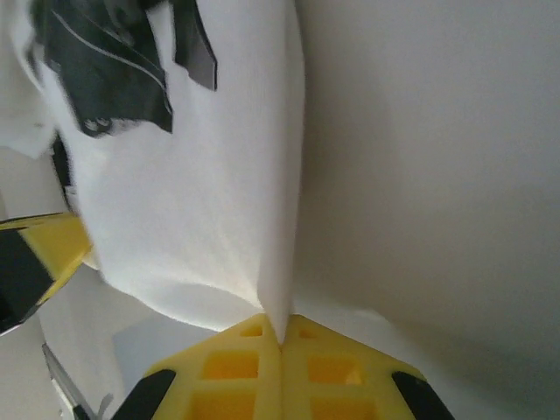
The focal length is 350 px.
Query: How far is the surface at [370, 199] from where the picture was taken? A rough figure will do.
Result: 8cm or so.
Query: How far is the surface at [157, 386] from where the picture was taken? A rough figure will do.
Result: 6cm or so.
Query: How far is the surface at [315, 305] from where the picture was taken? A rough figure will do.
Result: 10cm or so.
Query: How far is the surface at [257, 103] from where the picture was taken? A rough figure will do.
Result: 8cm or so.
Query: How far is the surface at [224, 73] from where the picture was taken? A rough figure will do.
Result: 9cm or so.
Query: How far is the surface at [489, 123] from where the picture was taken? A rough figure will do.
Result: 6cm or so.
